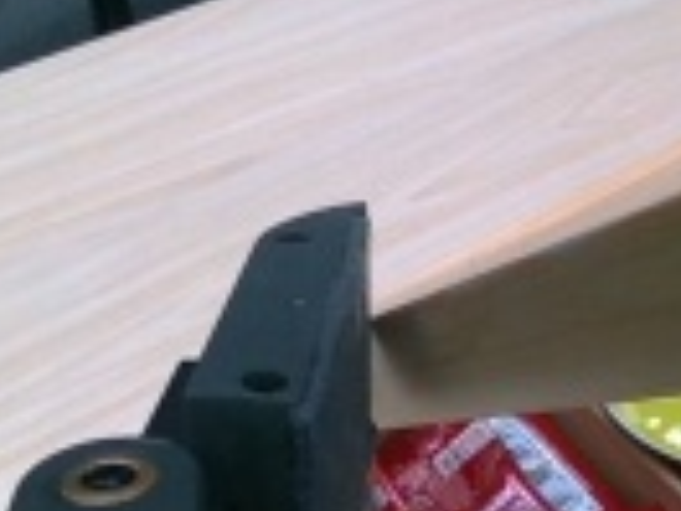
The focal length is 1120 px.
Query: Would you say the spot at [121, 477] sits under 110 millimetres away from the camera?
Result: Yes.
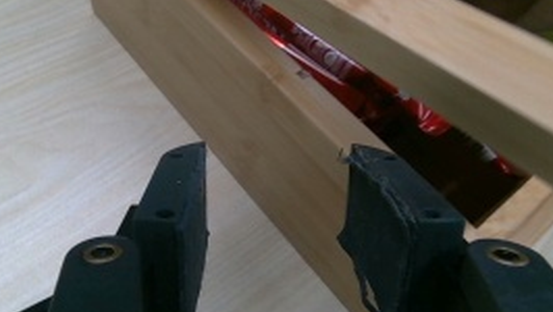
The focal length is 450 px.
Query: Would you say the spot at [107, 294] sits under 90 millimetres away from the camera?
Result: Yes.
